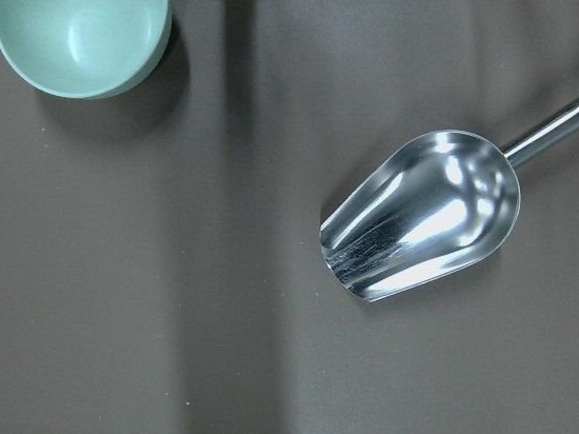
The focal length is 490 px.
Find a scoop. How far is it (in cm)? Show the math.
Pixel: (425, 215)
Opposite edges: (457, 129), (503, 241)
Size in the image = sqrt((503 - 457)^2 + (241 - 129)^2) = 121 px
Real size ≈ 8.5 cm
Distance = focal length * real size / size in the image = 490 * 8.5 / 121 = 34.4 cm
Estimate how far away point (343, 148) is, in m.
0.386
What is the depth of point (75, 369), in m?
0.420
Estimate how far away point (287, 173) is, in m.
0.392
